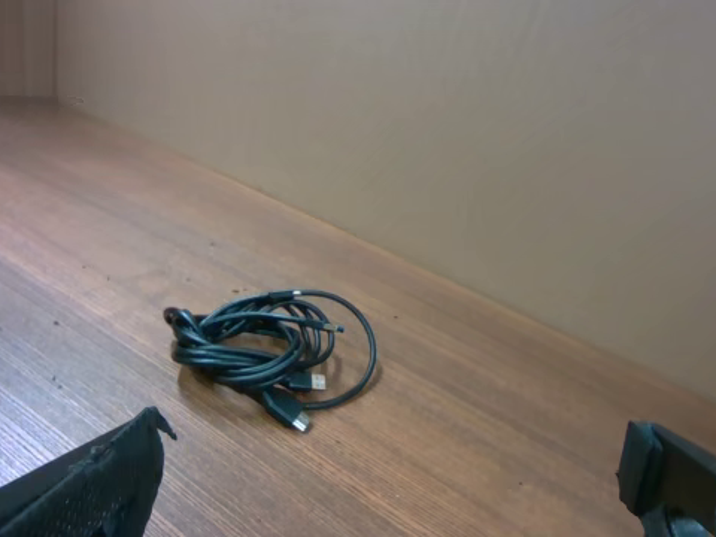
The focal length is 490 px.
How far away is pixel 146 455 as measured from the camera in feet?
0.305

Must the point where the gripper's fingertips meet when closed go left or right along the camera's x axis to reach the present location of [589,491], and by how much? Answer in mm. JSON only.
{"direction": "right", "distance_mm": 172}

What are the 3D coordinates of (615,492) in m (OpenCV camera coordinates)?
(0.203, 0.177, 0.363)

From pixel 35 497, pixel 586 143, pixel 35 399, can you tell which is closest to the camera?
pixel 35 497

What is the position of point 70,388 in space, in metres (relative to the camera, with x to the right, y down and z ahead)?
(-0.192, 0.081, 0.342)

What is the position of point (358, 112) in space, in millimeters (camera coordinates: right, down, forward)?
(3, -215, 667)

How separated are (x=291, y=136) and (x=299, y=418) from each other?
0.489 metres

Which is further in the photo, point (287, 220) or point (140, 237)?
point (287, 220)

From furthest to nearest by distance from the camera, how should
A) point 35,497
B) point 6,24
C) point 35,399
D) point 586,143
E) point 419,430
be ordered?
point 6,24
point 586,143
point 419,430
point 35,399
point 35,497

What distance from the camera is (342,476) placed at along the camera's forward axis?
324 mm

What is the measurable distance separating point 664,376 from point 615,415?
14.6 centimetres

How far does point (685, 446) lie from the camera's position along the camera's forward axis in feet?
0.246

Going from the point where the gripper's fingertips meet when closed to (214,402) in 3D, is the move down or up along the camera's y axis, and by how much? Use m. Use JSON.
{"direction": "down", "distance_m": 0.062}

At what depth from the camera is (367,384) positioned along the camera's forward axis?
41.8 centimetres

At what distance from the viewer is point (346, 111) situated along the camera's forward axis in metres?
0.676

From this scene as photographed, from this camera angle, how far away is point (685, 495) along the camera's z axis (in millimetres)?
73

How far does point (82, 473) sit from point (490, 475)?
0.335 metres

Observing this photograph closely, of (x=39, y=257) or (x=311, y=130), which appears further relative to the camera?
(x=311, y=130)

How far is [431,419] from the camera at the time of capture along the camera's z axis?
393mm

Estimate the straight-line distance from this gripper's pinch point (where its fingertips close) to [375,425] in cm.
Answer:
29.3

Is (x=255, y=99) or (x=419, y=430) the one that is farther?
(x=255, y=99)

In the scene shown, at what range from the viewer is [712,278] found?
0.500 m

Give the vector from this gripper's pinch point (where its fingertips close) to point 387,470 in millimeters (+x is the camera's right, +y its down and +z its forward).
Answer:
(13, 107, 243)

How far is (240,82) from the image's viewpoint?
75.2 centimetres

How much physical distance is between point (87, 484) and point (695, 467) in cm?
9.3

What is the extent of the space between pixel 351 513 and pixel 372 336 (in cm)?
17.8

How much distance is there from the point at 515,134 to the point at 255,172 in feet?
1.343
